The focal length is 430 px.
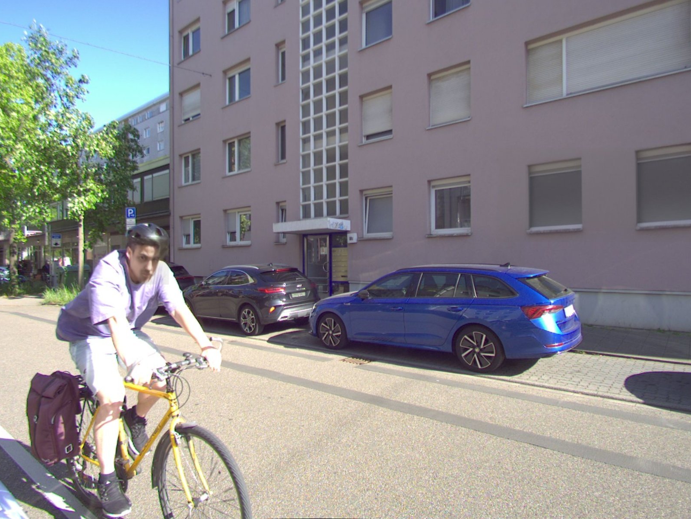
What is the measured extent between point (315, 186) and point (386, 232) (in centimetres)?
311

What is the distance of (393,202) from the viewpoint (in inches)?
476

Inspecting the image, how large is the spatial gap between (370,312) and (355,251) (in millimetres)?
5828

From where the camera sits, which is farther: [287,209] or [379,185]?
[287,209]

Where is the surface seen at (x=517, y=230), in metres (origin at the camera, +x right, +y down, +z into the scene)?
(3.91, -0.64, 10.10)

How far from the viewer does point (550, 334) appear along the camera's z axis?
5645mm

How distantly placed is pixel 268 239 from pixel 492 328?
34.8 ft

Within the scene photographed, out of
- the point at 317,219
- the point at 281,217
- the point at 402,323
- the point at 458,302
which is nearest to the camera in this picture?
the point at 458,302

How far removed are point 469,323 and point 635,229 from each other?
15.8 ft

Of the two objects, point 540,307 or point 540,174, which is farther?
point 540,174

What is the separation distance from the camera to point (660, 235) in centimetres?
845

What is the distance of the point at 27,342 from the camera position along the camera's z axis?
8385 millimetres

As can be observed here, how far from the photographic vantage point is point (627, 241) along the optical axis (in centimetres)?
880

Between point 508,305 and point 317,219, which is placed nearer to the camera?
point 508,305

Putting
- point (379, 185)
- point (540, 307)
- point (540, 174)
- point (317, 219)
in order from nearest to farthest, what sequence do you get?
point (540, 307) → point (540, 174) → point (379, 185) → point (317, 219)

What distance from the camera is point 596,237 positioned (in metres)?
9.10

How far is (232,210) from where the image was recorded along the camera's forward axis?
16870 mm

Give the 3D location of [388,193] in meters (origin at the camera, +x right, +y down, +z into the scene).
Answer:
(1.23, -1.84, 12.45)

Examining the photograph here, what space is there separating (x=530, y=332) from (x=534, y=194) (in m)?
5.36

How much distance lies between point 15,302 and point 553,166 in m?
22.0

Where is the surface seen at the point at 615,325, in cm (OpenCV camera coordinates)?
(538, 127, 895)

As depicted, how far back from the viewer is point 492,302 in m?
6.06

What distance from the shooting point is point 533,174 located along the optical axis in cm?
1007
